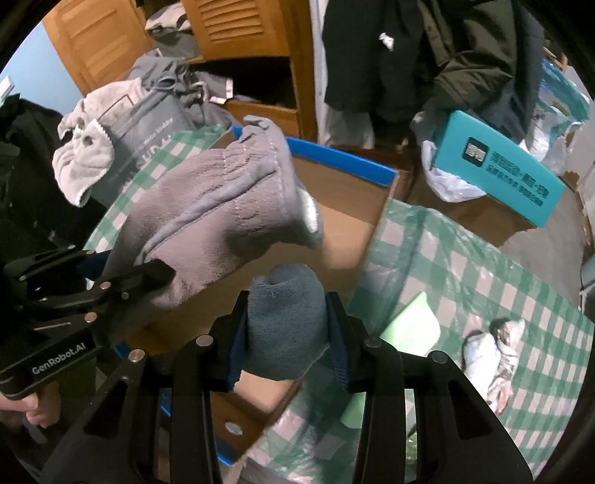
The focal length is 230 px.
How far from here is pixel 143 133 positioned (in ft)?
1.438

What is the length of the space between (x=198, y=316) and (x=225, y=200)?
0.230 metres

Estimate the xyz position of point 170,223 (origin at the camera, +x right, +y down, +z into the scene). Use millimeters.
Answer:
(-67, -10, 119)

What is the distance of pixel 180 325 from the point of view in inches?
10.99

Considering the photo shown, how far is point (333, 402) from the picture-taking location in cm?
20.2

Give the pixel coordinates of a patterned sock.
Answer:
(494, 353)

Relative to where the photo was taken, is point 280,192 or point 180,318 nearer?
point 280,192

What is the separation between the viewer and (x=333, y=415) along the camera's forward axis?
0.194 metres

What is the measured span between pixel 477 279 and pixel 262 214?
1.031ft

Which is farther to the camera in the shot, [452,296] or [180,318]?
[180,318]

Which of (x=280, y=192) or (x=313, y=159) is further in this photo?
(x=313, y=159)

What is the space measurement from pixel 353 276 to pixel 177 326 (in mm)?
248

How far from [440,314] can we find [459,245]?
10.0 cm

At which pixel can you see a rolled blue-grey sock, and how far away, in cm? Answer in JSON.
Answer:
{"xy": [284, 320], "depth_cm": 9.3}

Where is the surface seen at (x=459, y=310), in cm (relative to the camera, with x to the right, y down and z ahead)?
(22.5, 9.1, 22.9)

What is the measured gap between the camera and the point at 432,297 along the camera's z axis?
24.0 centimetres

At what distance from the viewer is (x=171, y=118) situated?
1.579 ft

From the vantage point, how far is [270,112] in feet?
2.439

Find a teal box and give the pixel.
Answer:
[502,167]

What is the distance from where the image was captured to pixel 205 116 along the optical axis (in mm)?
761
